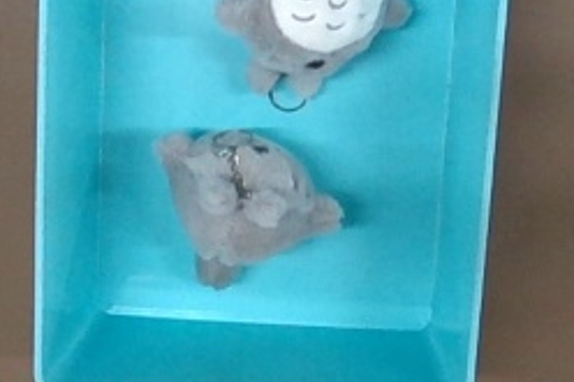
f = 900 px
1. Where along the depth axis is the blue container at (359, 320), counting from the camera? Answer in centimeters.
The depth of the blue container at (359, 320) is 59.2 centimeters.
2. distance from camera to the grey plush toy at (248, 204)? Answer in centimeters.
Seen from the camera, the grey plush toy at (248, 204) lies at a depth of 49.2 centimeters.
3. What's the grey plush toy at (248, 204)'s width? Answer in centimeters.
For the grey plush toy at (248, 204), the width is 7.8 centimeters.
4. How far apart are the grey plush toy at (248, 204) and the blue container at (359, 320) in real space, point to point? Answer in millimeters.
The grey plush toy at (248, 204) and the blue container at (359, 320) sit about 148 millimeters from each other.
